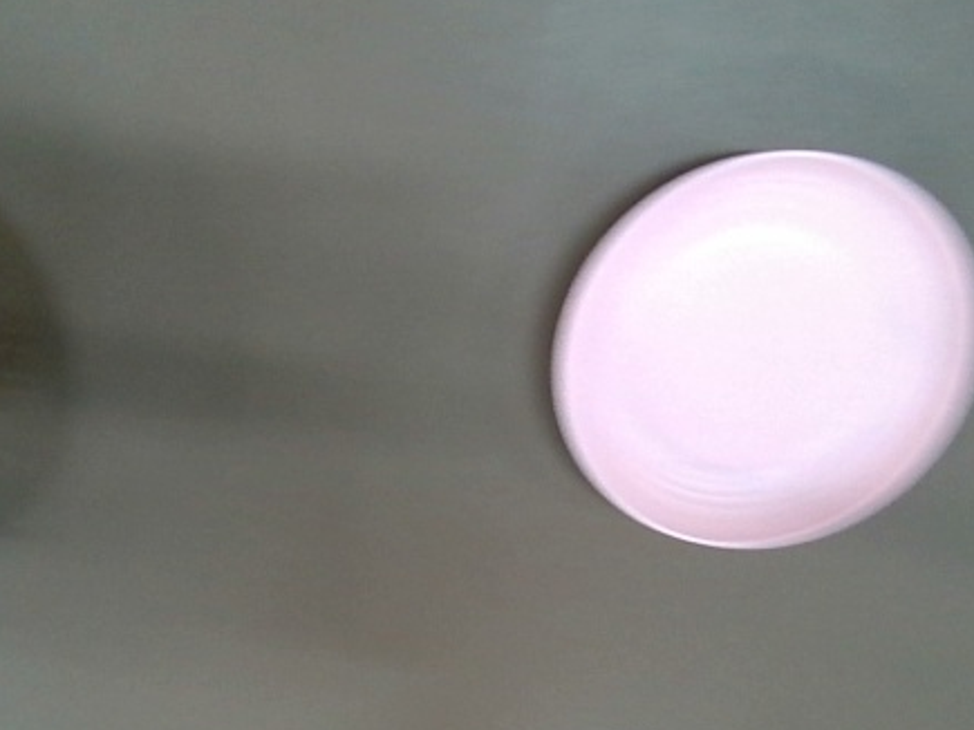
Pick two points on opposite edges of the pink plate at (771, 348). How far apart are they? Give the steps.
Actual size ≈ 19.5 cm
Edge pixels: (770, 153), (770, 547)
Size in the image = 547 - 153 = 394 px
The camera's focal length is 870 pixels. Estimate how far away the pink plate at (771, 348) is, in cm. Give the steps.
Depth = focal length * actual size / size in the image = 870 * 19.5 / 394 = 43.1 cm
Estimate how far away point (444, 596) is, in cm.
49.0
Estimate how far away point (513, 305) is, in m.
0.43
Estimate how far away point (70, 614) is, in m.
0.50
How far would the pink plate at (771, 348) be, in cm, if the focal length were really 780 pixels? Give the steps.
Depth = focal length * actual size / size in the image = 780 * 19.5 / 394 = 38.6 cm
